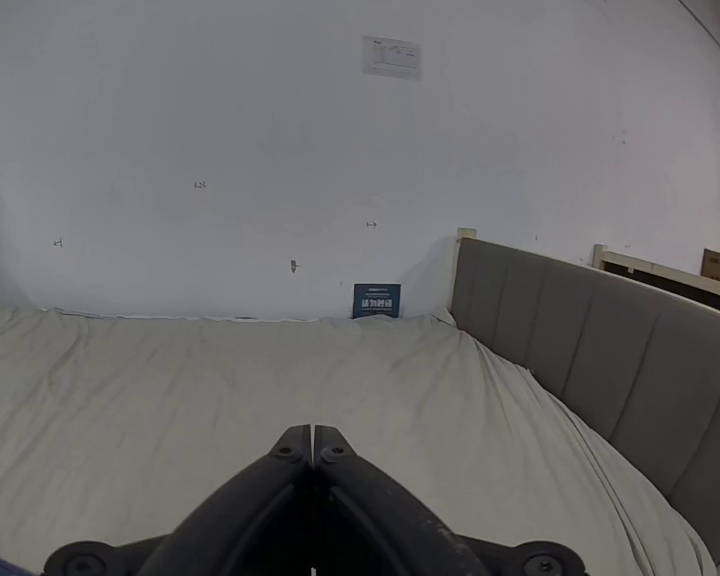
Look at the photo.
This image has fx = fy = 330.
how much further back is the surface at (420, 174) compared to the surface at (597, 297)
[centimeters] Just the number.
62.3

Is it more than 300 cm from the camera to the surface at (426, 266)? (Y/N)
N

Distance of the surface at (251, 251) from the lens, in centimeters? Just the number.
111.5

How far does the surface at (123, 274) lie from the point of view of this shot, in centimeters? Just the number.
103.2

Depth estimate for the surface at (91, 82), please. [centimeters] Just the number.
81.7

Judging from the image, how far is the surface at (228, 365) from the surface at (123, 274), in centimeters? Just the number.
68.1

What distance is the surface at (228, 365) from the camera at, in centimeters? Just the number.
73.9

